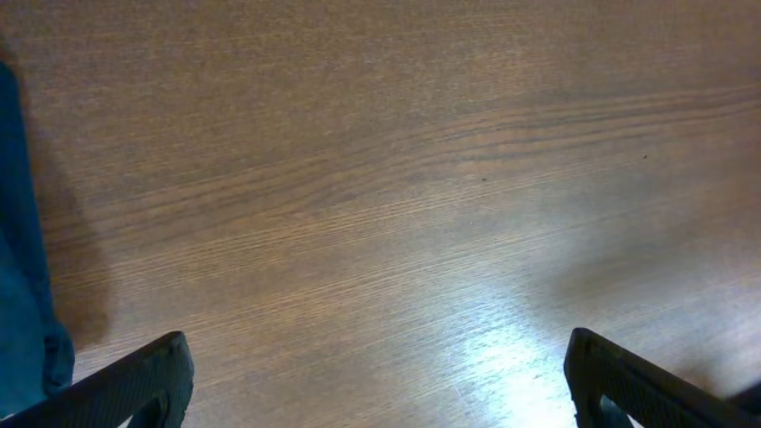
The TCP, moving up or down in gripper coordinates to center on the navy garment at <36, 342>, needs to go 7.4 centimetres down.
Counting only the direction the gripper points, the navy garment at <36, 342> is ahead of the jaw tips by 7.7 centimetres.
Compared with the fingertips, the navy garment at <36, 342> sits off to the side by 17.8 centimetres left.
